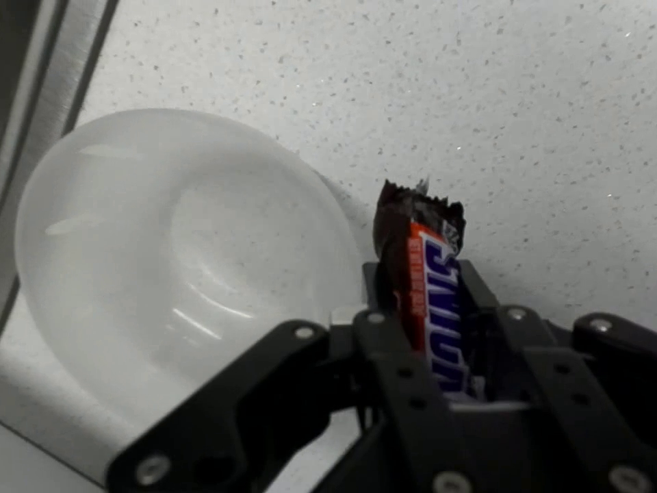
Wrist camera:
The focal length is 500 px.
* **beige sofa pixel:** Beige sofa not found.
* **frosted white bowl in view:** True.
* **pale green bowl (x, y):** Pale green bowl not found.
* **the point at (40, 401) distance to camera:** 44.6 centimeters.
